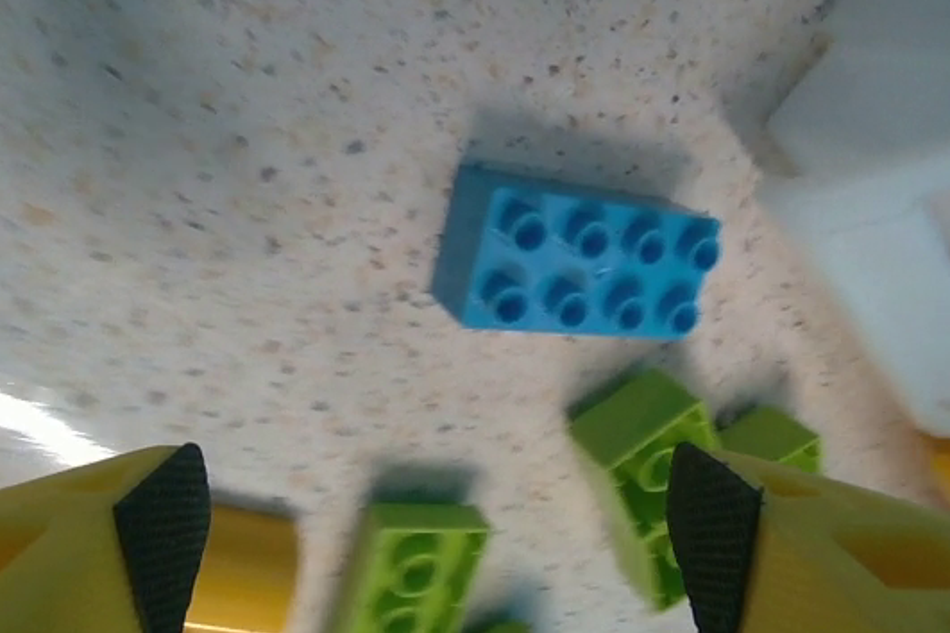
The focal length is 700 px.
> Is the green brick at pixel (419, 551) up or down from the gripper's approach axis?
In the gripper's own frame, pointing straight at the green brick at pixel (419, 551) requires the gripper to move down.
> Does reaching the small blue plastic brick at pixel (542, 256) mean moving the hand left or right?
Should be right.
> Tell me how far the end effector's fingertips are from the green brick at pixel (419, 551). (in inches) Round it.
4 inches from the fingertips.
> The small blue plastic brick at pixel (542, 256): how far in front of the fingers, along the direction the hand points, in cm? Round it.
The small blue plastic brick at pixel (542, 256) is 6 centimeters ahead.
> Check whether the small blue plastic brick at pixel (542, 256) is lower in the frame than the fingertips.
No.
